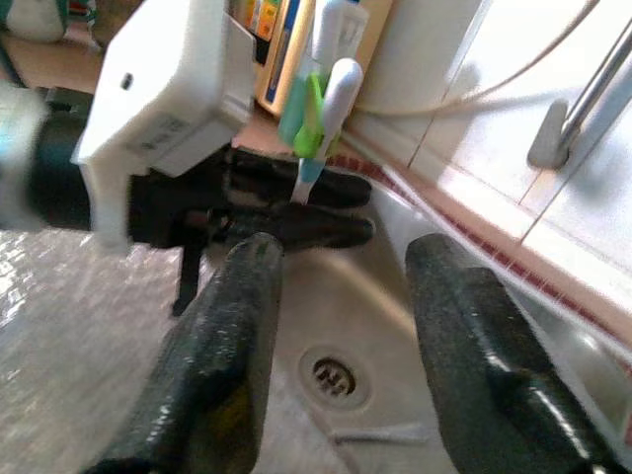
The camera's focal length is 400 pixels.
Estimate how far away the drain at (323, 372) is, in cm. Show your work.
Actual size ≈ 8.0 cm
Endpoints: (300, 361), (368, 395)
Size in the image = √((368 - 300)² + (395 - 361)²) = 76 px
Depth = focal length × actual size / size in the image = 400 × 8.0 / 76 = 42.1 cm
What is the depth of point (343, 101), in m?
0.146
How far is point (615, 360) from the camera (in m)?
0.346
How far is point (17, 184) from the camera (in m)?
0.130
